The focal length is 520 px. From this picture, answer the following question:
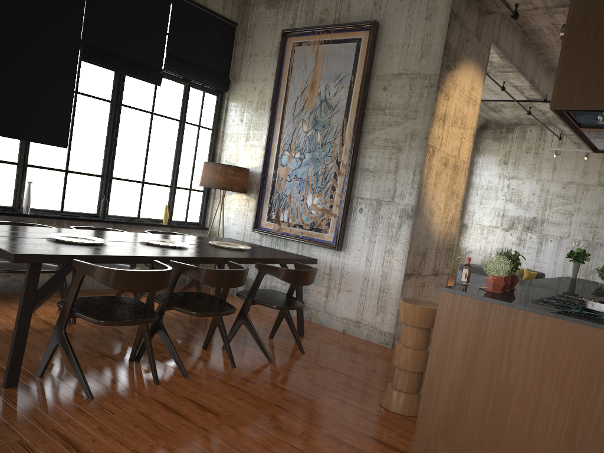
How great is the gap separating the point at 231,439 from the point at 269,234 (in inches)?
180

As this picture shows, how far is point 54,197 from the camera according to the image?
684 cm

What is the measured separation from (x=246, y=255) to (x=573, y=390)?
3575 mm

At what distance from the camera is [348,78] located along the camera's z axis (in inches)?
284

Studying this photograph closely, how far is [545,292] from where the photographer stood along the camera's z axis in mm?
4386

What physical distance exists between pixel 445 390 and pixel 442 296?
25.2 inches

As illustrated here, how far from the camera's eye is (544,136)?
1617cm

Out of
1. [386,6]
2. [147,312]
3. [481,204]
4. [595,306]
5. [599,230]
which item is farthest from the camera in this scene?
[481,204]

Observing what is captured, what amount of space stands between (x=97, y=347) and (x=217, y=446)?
2.14m

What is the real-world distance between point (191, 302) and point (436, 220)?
3.75 metres

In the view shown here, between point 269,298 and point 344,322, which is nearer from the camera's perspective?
point 269,298

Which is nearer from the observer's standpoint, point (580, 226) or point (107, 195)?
point (107, 195)

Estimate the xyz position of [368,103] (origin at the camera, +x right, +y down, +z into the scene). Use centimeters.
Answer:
(91, -189, 708)

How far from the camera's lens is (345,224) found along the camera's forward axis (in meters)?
7.20

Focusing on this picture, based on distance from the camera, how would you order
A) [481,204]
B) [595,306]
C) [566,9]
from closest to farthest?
[595,306] → [566,9] → [481,204]

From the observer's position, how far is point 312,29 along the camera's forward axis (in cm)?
754

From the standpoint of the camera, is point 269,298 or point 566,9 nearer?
point 269,298

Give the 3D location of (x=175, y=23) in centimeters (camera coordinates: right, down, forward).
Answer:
(-187, -324, 772)

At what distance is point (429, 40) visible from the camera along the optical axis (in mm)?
6576

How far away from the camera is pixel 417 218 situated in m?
6.69

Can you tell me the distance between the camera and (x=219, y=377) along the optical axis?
4.75m

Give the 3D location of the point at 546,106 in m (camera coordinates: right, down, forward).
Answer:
(5.50, -3.08, 11.77)

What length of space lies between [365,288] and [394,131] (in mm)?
2113
